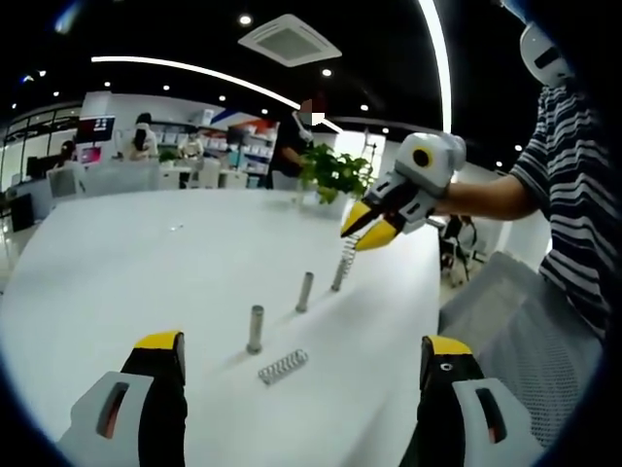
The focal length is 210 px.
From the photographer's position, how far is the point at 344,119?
4622mm

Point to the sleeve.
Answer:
(533,163)

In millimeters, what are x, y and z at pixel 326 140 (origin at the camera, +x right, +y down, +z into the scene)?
(523, -2926, 5450)

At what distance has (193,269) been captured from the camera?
307 mm

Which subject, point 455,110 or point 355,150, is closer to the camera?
point 455,110

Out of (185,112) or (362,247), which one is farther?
(185,112)

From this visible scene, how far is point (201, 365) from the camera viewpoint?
154 millimetres

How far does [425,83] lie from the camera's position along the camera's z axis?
2.16 metres

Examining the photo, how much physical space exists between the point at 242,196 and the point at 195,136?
4.36 meters

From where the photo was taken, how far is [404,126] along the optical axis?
12.876 feet

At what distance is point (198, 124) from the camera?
386.9 centimetres

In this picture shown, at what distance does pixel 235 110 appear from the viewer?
438.4 centimetres

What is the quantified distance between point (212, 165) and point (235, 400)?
2895 millimetres

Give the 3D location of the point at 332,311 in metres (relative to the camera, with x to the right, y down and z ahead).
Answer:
(0.036, 0.102, 0.288)

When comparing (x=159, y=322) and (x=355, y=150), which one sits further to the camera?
(x=355, y=150)

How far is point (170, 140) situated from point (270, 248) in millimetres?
4920

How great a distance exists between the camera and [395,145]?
4.62 meters

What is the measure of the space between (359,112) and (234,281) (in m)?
5.24
